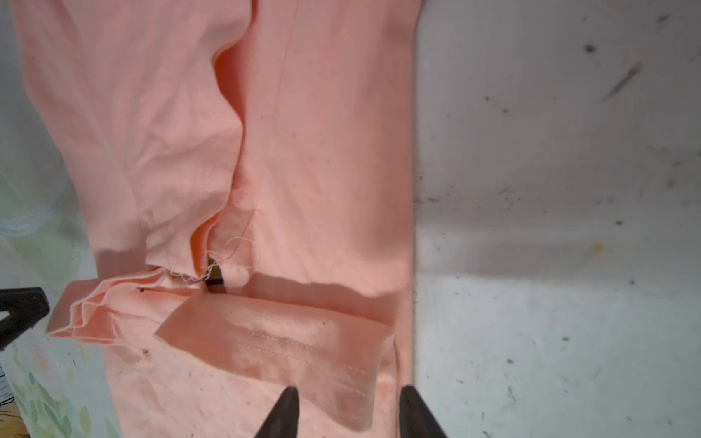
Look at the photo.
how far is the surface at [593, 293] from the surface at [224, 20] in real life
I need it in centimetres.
18.8 cm
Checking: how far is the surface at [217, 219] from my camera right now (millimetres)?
145 mm
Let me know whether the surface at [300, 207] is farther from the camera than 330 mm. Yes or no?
no
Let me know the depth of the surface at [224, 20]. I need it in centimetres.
13.5 cm
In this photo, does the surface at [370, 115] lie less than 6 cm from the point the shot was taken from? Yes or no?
no
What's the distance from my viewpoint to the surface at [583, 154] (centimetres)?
9.7 cm
